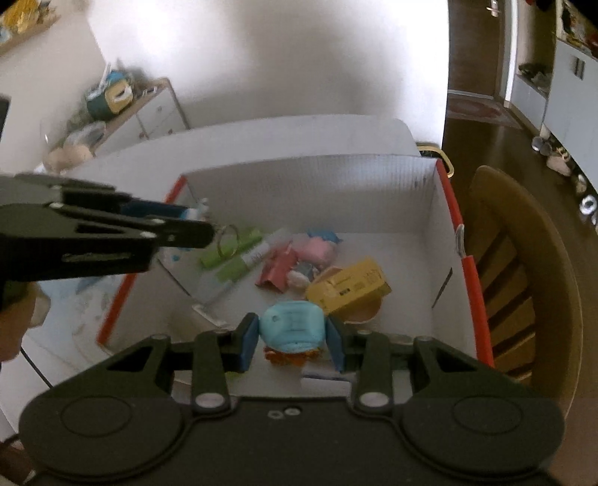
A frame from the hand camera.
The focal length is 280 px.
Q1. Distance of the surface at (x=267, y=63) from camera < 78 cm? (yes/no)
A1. no

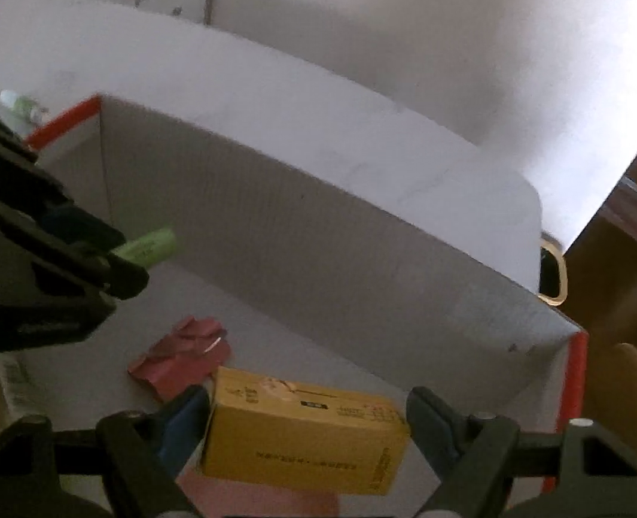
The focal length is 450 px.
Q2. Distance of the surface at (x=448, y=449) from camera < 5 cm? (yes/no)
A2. no

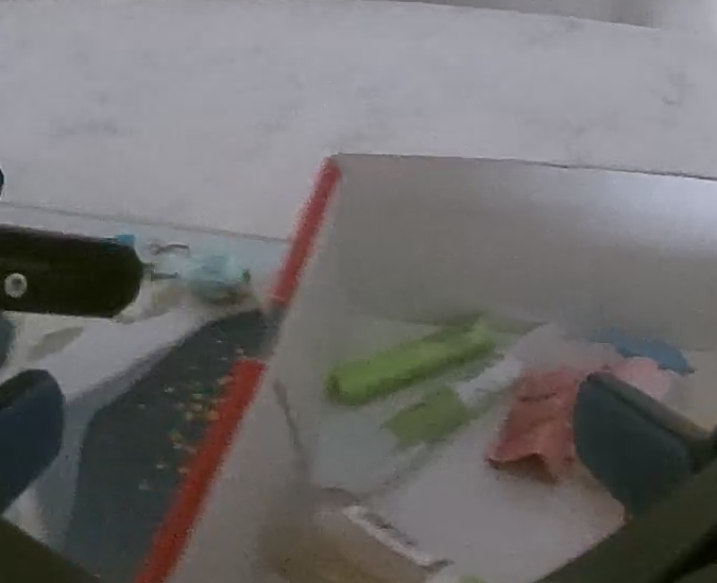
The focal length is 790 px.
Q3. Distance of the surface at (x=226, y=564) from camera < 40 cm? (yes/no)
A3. yes

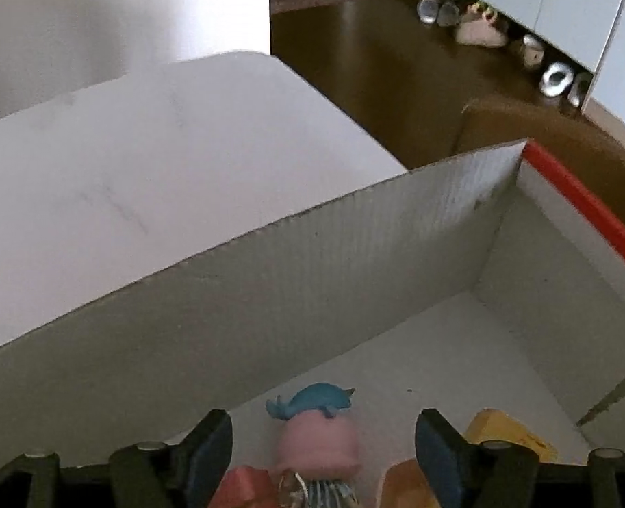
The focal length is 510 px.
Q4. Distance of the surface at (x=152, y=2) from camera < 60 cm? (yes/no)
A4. no

